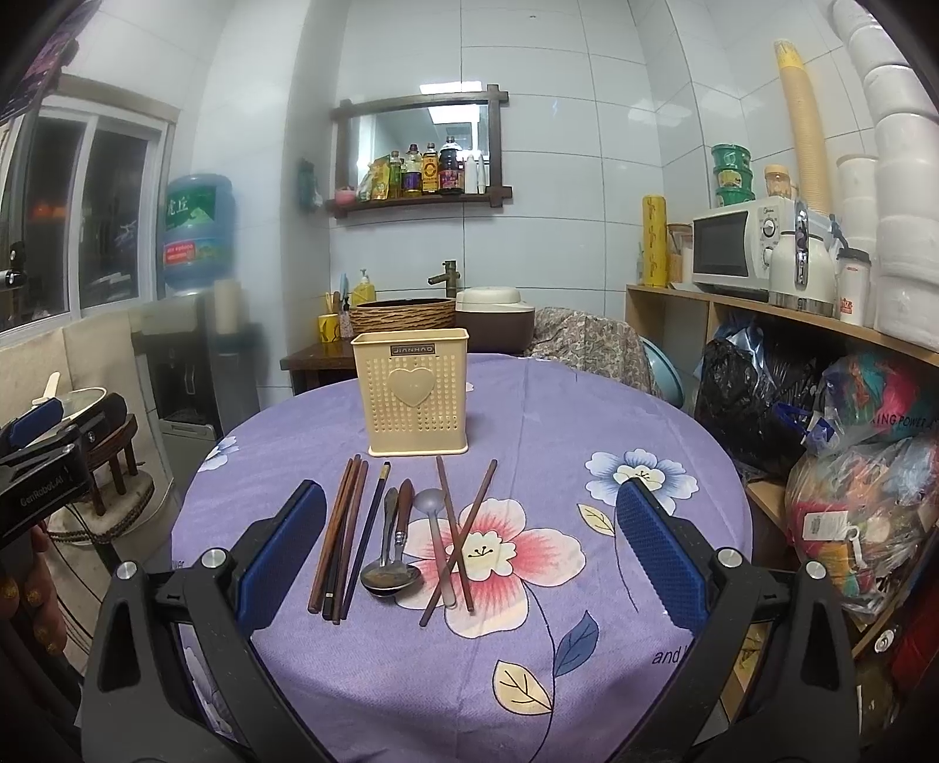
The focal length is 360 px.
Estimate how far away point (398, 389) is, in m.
0.436
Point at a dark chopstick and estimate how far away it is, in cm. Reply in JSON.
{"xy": [365, 539], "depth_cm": 30.4}
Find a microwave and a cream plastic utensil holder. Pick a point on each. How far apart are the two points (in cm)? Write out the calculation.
Microwave: at (739, 243), depth ≈ 73.2 cm
Cream plastic utensil holder: at (418, 401), depth ≈ 44.4 cm
Offset in the image plane ≈ 89.1 cm
Depth offset = 73.2 − 44.4 = 28.8 cm
Straight-line distance = √(offset in the image plane² + depth offset²) = √(89.1² + 28.8²) = 93.6 cm
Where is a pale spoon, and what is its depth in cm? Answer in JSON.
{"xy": [437, 539], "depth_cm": 30.9}
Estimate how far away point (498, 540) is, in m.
0.305
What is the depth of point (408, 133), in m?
1.280
